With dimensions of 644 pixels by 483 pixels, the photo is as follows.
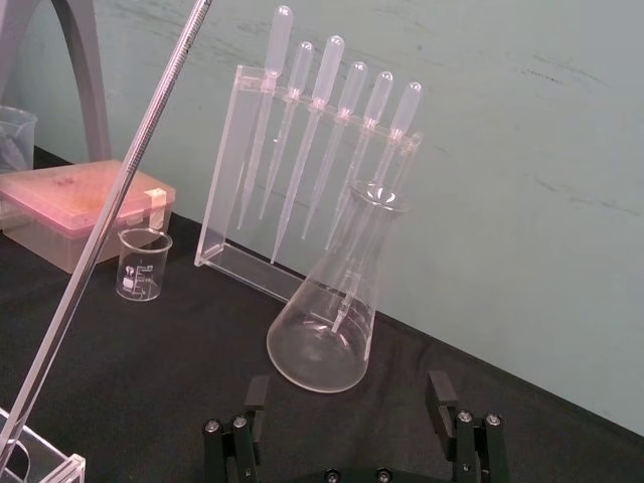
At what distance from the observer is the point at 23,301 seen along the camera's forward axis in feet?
0.940

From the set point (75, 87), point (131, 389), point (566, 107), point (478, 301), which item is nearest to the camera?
point (131, 389)

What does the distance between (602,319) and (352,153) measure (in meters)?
0.466

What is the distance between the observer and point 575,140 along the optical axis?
540mm

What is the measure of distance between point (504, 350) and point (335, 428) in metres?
0.494

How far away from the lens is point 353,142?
2.106 feet

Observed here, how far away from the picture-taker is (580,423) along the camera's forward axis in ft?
1.201

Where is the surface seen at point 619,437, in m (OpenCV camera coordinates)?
(0.275, 0.178, 0.368)

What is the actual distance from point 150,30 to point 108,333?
2.037 feet

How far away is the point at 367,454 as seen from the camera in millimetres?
269

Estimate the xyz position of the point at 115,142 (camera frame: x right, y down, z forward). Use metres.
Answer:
(-0.424, -0.213, 0.792)

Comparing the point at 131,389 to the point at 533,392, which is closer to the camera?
the point at 131,389

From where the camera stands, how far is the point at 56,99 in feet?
2.659

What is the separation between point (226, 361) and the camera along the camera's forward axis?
11.79 inches

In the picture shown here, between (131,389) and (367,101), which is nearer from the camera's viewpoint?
(131,389)

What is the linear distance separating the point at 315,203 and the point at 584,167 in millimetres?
417

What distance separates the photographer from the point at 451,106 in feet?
1.892
